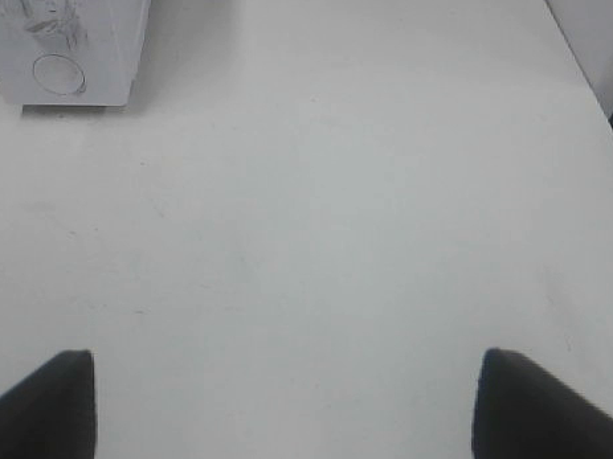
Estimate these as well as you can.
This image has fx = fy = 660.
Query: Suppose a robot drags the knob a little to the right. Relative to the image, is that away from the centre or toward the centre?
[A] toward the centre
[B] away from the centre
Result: [A]
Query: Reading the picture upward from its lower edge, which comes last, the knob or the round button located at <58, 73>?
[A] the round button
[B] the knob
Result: [B]
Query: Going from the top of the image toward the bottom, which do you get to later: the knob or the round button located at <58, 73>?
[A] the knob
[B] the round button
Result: [B]
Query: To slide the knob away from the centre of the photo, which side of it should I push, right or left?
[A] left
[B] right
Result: [B]
